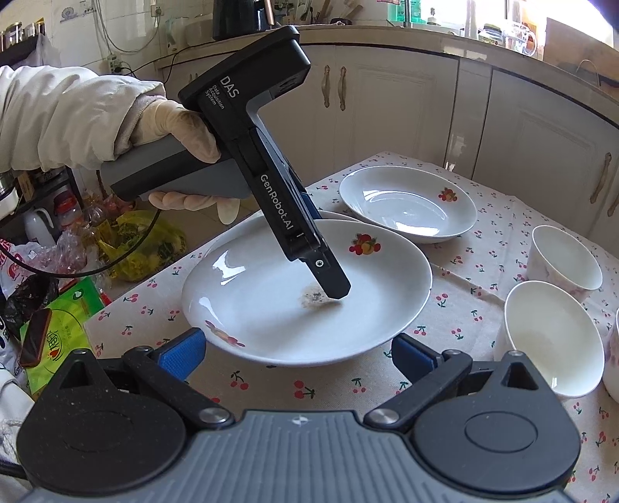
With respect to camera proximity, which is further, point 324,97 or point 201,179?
point 324,97

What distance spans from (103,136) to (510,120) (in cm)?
76.5

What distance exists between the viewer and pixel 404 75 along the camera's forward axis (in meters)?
0.605

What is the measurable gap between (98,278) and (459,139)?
117.5cm

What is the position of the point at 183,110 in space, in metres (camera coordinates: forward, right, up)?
(0.170, -0.083, 0.110)

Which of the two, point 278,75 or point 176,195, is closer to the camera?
point 278,75

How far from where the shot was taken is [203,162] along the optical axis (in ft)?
0.643

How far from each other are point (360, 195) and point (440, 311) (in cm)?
19.8

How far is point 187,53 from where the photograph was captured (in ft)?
3.400

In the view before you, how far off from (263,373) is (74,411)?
164mm

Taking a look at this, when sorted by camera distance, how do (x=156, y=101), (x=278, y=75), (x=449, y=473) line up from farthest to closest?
(x=156, y=101) > (x=278, y=75) > (x=449, y=473)

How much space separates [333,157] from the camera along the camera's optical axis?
928 mm

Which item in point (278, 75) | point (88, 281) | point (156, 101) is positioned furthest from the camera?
point (88, 281)

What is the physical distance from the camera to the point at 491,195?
0.406 metres

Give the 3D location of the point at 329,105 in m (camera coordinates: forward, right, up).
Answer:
(0.815, 0.091, 0.512)

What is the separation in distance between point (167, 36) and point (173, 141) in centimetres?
166.1

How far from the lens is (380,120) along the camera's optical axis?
736 mm

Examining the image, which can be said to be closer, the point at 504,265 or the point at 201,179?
the point at 201,179

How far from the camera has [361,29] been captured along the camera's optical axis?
554 millimetres

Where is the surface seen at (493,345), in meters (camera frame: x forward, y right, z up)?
(0.202, 0.167, -0.069)

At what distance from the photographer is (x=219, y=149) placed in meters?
0.187

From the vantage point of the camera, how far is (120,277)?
3.289 feet

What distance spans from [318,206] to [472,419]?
0.350 meters
